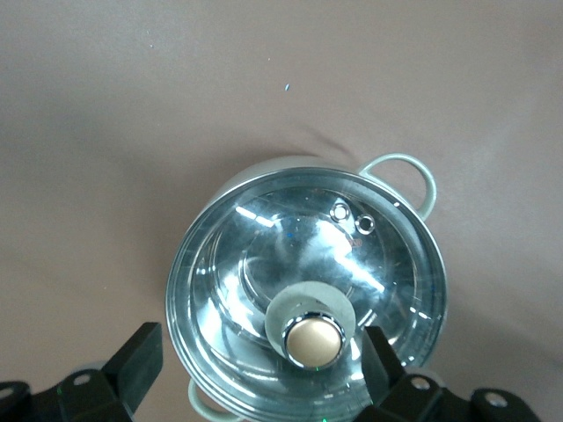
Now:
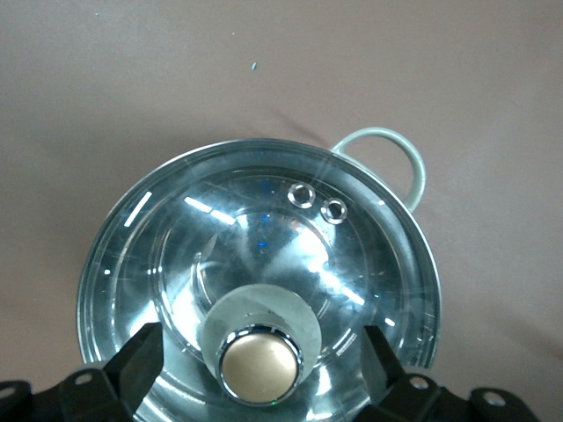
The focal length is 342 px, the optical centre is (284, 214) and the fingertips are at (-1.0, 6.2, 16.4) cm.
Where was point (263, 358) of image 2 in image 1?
[316, 336]
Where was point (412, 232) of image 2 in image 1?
[425, 238]
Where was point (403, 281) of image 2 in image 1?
[417, 274]
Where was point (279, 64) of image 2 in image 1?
[308, 85]
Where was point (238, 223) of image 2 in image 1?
[276, 225]
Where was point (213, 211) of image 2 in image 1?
[255, 217]
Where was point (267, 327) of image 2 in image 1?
[317, 313]
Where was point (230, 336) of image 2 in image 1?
[290, 321]
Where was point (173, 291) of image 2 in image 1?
[227, 285]
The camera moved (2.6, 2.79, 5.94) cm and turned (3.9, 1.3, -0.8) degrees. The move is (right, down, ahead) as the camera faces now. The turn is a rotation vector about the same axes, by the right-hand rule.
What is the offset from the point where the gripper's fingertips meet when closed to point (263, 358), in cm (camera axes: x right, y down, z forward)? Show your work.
Match in image 1: (316, 336)
Lens distortion: small
With the camera's turn undone = (316, 336) rotated by (-3.9, -1.3, 0.8) degrees = (307, 363)
Parallax in x = 307 - 263 = 44 px
Pixels from centre = 307 - 284 = 23 px
Depth = (focal length * move right - pixels from centre * move ahead) / parallax = (342 * 2.6 - 23 * 5.94) / 44 = (889.2 - 136.62) / 44 = 752.58 / 44 = 17.1 cm
Right of the camera = (x - centre x) * depth / focal length = (263 - 284) * 17.1 / 342 = -1.1 cm
Down from the camera = (y - centre y) * depth / focal length = (358 - 214) * 17.1 / 342 = 7.2 cm
Offset = (right, down, depth) - fingertips = (-1.1, 7.2, 17.1) - (-1.0, 6.2, 16.4) = (-0.1, 1.0, 0.7) cm
If I closed now, would that point be between the fingertips? maybe
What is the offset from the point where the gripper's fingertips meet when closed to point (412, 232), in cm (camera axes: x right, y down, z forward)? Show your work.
Match in image 1: (425, 238)
Lens distortion: small
With the camera's turn undone = (425, 238) rotated by (-3.9, -1.3, 0.8) degrees = (416, 263)
Parallax in y = 263 - 232 = 31 px
Pixels from centre = 263 - 214 = 49 px
Depth = (focal length * move down - pixels from centre * move ahead) / parallax = (342 * 2.79 - 49 * 5.94) / 31 = (954.18 - 291.06) / 31 = 663.12 / 31 = 21.4 cm
Right of the camera = (x - centre x) * depth / focal length = (412 - 284) * 21.4 / 342 = 8.0 cm
Down from the camera = (y - centre y) * depth / focal length = (232 - 214) * 21.4 / 342 = 1.1 cm
Offset = (right, down, depth) - fingertips = (8.0, 1.1, 21.4) - (-1.0, 6.2, 16.4) = (9.0, -5.1, 5.0) cm
If I closed now, would that point be between the fingertips? no
